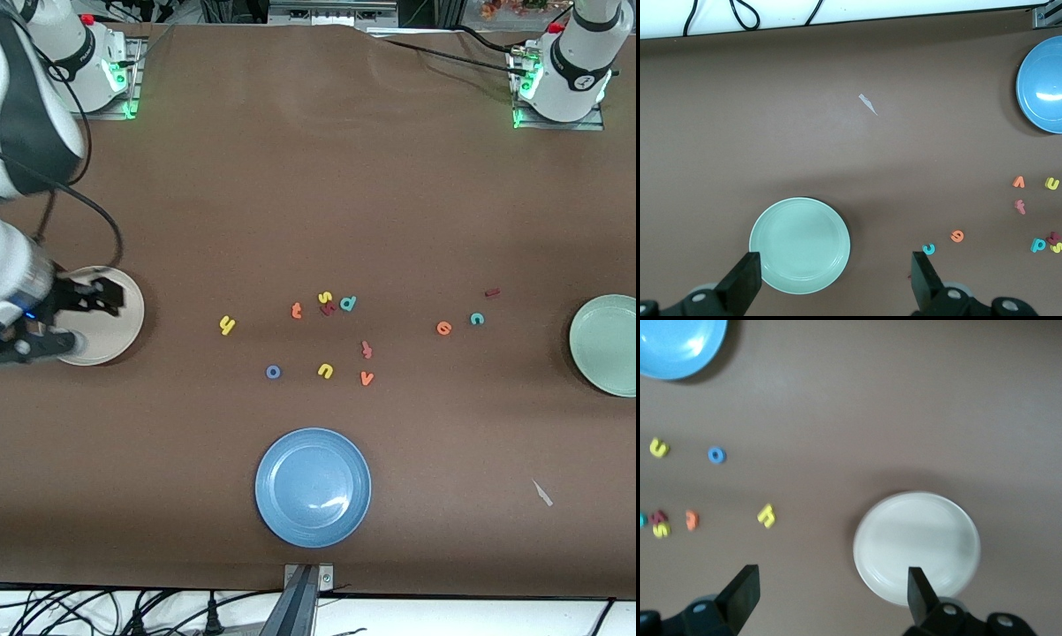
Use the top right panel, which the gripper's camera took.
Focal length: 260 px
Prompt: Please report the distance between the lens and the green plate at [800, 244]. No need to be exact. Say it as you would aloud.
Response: Five hundred twenty-three millimetres.

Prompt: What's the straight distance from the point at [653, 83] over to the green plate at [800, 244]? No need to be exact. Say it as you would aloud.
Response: Four hundred twenty-seven millimetres.

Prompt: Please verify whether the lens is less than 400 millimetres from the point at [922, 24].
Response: No.

